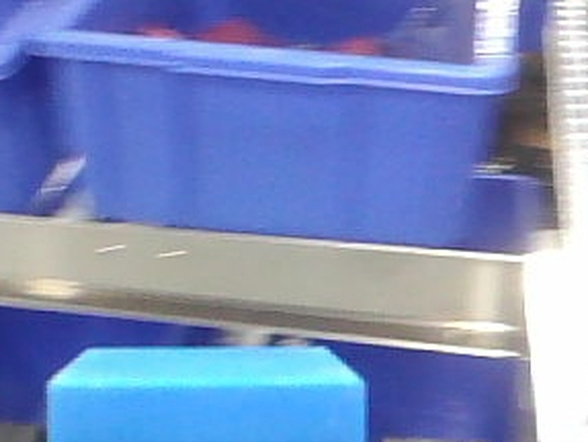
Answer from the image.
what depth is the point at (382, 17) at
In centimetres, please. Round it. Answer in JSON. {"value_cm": 114}
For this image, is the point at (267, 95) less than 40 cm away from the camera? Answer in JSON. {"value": false}
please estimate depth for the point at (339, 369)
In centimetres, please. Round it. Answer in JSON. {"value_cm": 11}
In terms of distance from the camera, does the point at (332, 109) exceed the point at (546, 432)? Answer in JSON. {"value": true}
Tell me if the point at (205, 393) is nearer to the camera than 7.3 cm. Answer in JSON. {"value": false}
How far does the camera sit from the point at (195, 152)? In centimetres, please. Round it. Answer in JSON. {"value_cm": 76}
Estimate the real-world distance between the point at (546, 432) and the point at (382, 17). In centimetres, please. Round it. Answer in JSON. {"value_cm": 69}
